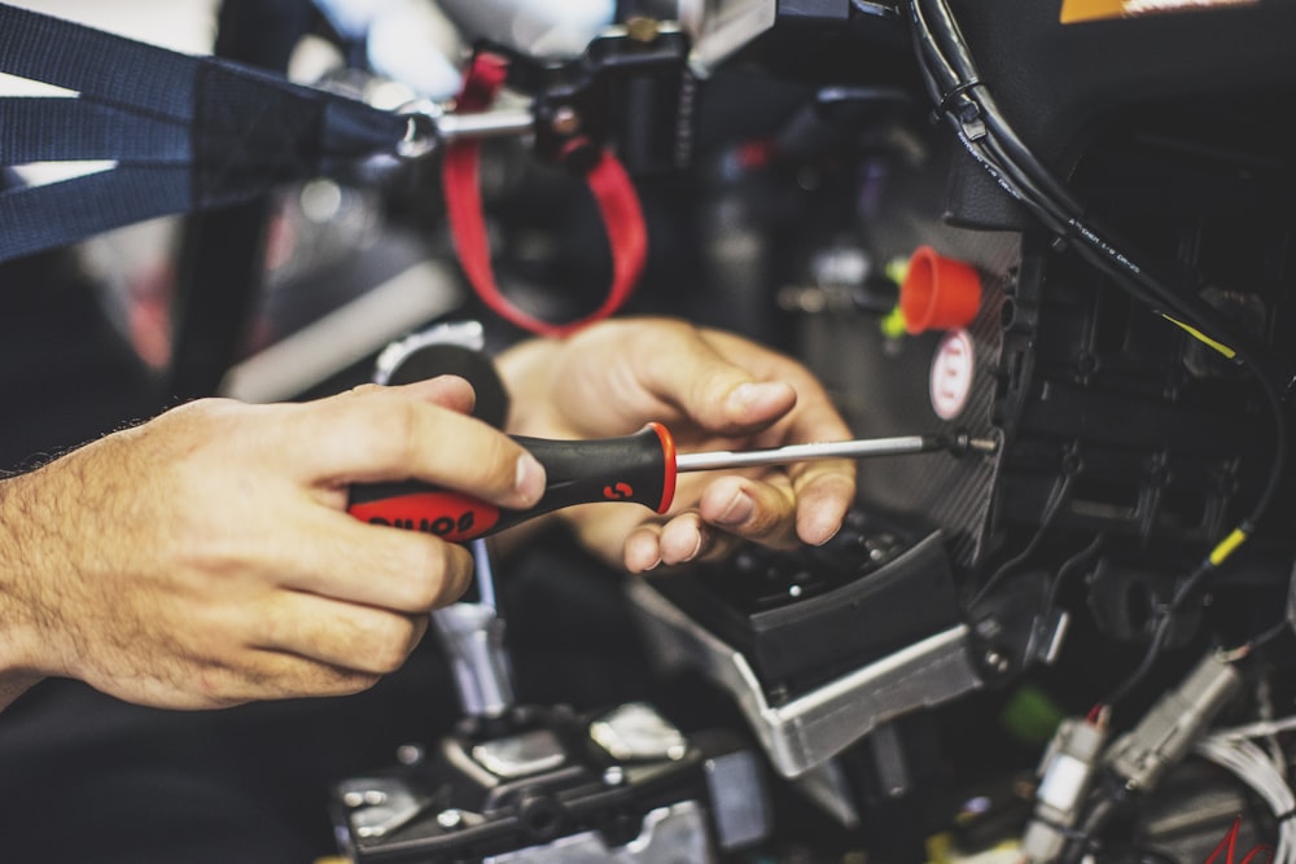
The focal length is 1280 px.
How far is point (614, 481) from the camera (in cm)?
37.9
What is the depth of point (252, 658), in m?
0.360
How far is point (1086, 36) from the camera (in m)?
0.370
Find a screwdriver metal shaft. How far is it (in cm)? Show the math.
Location: (831, 451)
Opposite edges: (675, 461), (994, 441)
Size in pixels = √((994 - 675)² + (461 - 441)²) = 320 px
Actual size ≈ 10.5 cm
Depth = focal length · actual size / size in pixels = 1280 · 10.5 / 320 = 42.0 cm
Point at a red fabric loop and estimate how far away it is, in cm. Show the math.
Location: (473, 215)
Opposite edges: (458, 101), (621, 303)
Size in pixels = √((621 - 458)² + (303 - 101)²) = 260 px
Actual size ≈ 11.1 cm
Depth = focal length · actual size / size in pixels = 1280 · 11.1 / 260 = 54.6 cm
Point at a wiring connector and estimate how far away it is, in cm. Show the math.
Location: (1173, 724)
Opposite edges: (1121, 779), (1230, 665)
Size in pixels = √((1230 - 1121)² + (779 - 665)²) = 158 px
Actual size ≈ 5.5 cm
Depth = focal length · actual size / size in pixels = 1280 · 5.5 / 158 = 44.6 cm
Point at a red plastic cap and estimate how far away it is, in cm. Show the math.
Location: (938, 293)
Opposite edges: (933, 249), (941, 329)
Size in pixels = √((941 - 933)² + (329 - 249)²) = 80 px
Actual size ≈ 2.9 cm
Depth = focal length · actual size / size in pixels = 1280 · 2.9 / 80 = 46.4 cm
